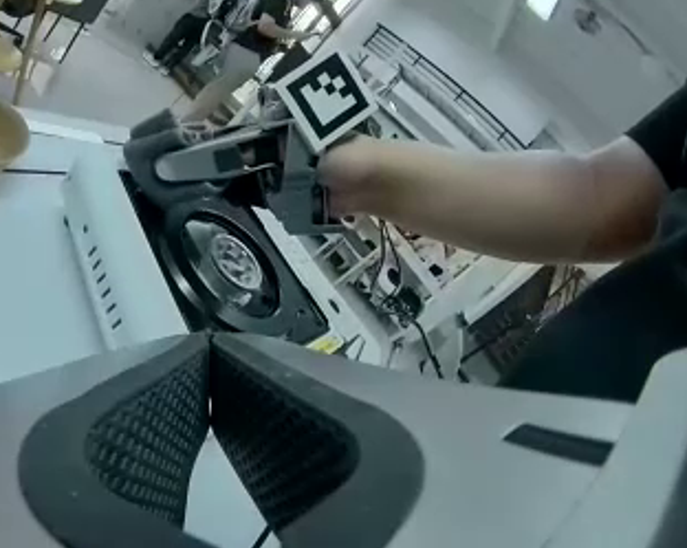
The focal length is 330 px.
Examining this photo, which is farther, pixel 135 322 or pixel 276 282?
pixel 276 282

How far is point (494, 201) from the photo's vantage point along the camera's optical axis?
306 mm

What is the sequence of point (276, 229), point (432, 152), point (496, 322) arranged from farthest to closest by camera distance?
1. point (496, 322)
2. point (276, 229)
3. point (432, 152)

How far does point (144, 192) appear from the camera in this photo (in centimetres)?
25.0

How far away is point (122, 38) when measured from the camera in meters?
2.737

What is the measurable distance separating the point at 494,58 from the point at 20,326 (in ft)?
14.884

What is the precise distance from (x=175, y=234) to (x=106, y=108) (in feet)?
8.055

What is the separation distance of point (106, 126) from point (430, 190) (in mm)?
475

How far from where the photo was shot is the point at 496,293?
4712 millimetres

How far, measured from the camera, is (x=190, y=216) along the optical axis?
321mm

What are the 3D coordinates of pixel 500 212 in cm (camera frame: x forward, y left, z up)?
(31.0, -14.3, 4.8)

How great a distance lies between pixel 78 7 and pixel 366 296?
3.741 meters

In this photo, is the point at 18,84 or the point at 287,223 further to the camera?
the point at 18,84

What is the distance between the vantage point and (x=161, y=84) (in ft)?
9.440

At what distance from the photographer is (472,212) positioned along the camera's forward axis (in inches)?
12.26

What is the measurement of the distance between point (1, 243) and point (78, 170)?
10.0cm

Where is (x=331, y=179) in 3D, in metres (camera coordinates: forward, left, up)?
(0.278, 0.008, 0.078)

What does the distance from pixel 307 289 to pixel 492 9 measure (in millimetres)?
4095

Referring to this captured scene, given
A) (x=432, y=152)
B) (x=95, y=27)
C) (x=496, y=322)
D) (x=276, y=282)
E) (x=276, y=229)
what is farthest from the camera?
(x=496, y=322)

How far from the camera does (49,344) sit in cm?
19.9

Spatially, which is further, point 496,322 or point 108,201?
point 496,322

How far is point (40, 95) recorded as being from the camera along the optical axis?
1.242 m

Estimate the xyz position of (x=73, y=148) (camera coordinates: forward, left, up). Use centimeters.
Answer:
(31.0, 34.1, 15.0)
